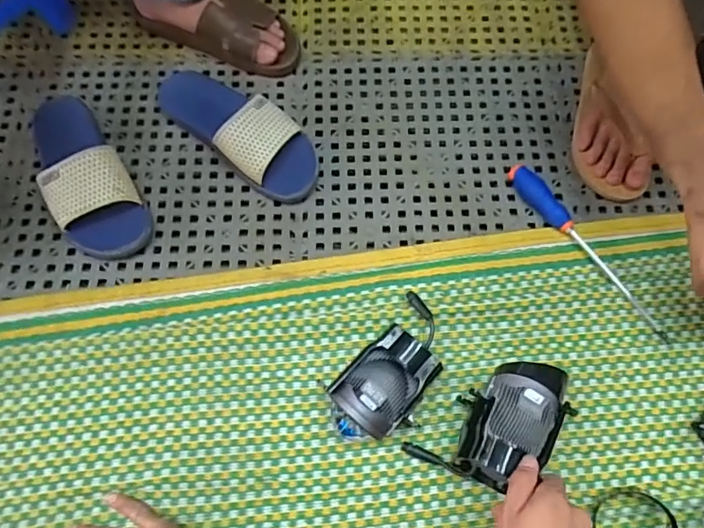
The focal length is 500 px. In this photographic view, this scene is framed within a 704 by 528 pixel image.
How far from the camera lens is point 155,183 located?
71.0 cm

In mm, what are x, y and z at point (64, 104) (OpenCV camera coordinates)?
(-413, -227, 753)

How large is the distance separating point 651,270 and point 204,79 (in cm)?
68.7

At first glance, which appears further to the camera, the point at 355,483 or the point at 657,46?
the point at 355,483

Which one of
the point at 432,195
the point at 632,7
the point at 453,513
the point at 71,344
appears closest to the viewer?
the point at 632,7

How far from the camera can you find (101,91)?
2.529 feet

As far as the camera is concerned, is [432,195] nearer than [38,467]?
No

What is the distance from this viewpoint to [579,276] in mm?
653

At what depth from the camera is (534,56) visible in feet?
2.647

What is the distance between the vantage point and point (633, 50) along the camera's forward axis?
0.504 meters

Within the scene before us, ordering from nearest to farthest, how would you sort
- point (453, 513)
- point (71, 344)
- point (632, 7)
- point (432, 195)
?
point (632, 7), point (453, 513), point (71, 344), point (432, 195)

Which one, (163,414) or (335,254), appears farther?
(335,254)

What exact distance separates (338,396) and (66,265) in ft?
1.321

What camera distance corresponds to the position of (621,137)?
0.692 meters

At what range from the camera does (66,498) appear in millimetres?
543

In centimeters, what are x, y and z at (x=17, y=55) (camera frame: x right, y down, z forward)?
(-50.4, -31.2, 79.8)

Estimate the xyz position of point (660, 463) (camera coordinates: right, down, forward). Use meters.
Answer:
(0.360, 0.233, 0.561)

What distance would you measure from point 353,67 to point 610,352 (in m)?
0.549

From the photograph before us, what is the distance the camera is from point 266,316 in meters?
0.627

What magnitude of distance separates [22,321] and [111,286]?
0.365 ft

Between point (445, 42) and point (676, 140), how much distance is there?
410mm

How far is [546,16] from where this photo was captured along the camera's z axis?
0.837 m
